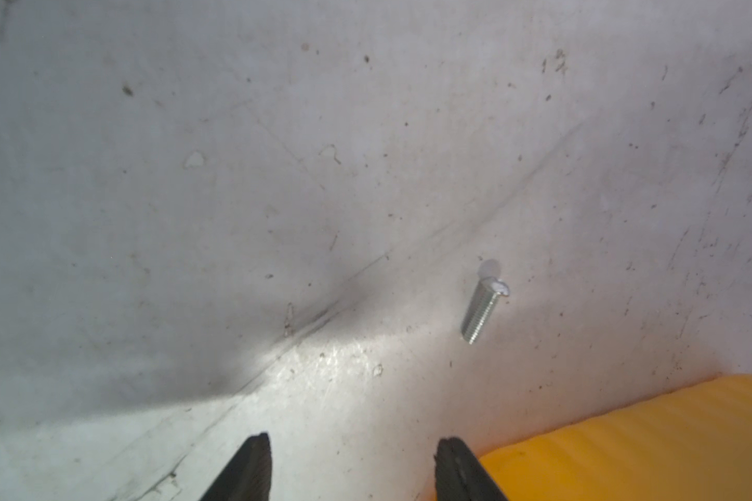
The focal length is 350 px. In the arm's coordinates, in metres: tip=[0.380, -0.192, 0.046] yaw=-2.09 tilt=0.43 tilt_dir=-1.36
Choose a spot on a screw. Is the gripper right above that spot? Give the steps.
Screw: at (489, 287)
Going straight down, the gripper lands at: (334, 403)
Error right in the image: about 0.053 m
Error up in the image: about 0.036 m
Image right, in the arm's axes = (cos(yaw), sin(yaw)) = (cos(-2.09), sin(-2.09)) = (-0.496, -0.868)
Image up, in the arm's axes = (-sin(yaw), cos(yaw)) = (0.868, -0.496)
Move = error right * image right + error up * image up = 0.053 * (-0.496, -0.868) + 0.036 * (0.868, -0.496) = (0.005, -0.064) m
New position = tip + move = (0.380, -0.192) + (0.005, -0.064) = (0.385, -0.256) m
Distance to move = sqrt(0.005^2 + (-0.064)^2) = 0.064 m
Lined up (within 0.02 m)? 0.064 >= 0.02, so no
